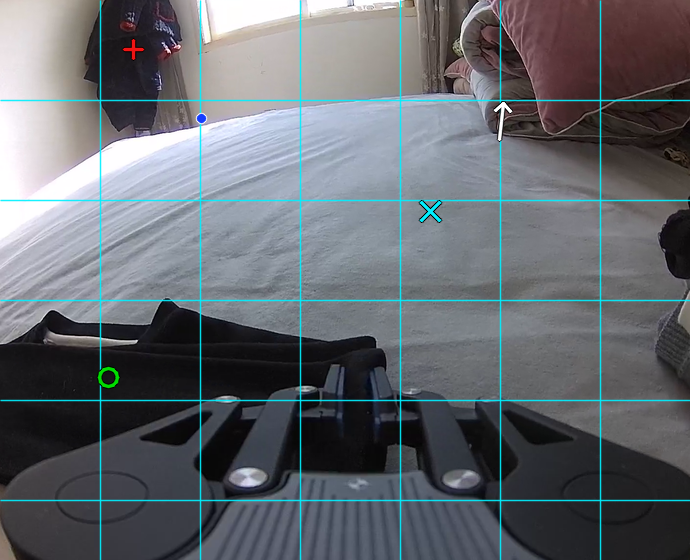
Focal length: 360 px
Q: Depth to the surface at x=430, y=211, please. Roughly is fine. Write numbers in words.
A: thirty-four centimetres
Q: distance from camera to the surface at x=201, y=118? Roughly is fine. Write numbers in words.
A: two hundred twenty-seven centimetres
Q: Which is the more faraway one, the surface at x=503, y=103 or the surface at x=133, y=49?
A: the surface at x=133, y=49
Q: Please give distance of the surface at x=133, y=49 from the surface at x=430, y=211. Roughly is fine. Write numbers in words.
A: two hundred thirty-one centimetres
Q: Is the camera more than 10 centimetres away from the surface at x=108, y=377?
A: yes
